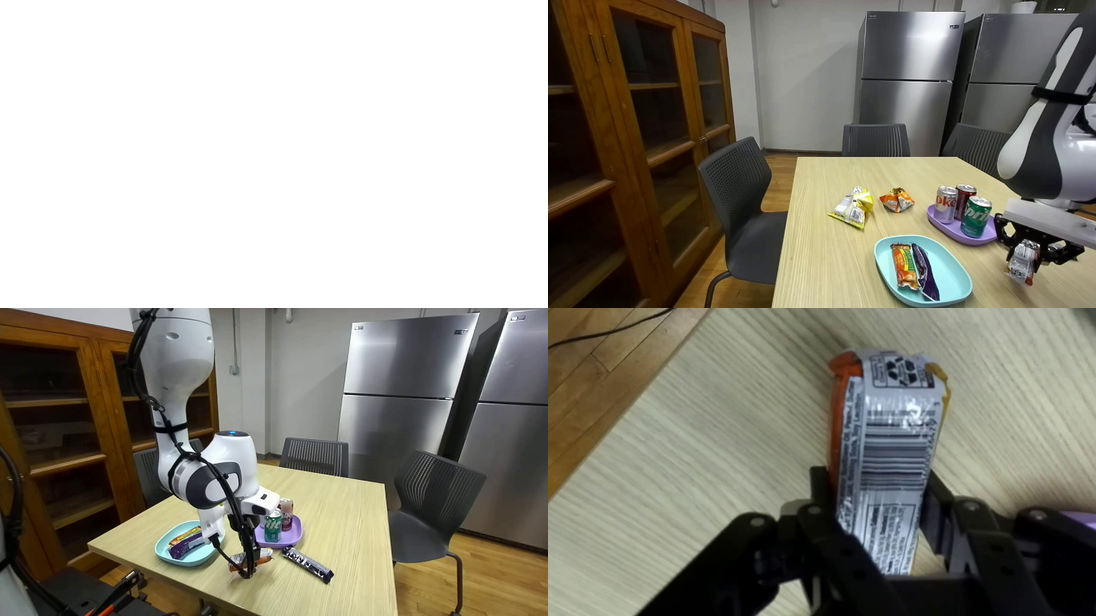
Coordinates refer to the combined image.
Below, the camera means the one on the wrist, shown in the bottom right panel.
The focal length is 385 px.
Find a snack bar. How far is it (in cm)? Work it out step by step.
Location: (897, 437)
Endpoints: (830, 461), (931, 462)
Size in pixels = √((931 − 830)² + (462 − 461)²) = 101 px
True size ≈ 3.7 cm
Depth = focal length × true size ÷ size in pixels = 385 × 3.7 ÷ 101 = 14.1 cm
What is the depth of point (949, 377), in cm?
19.3
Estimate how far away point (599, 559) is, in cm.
23.7
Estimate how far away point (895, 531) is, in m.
0.153
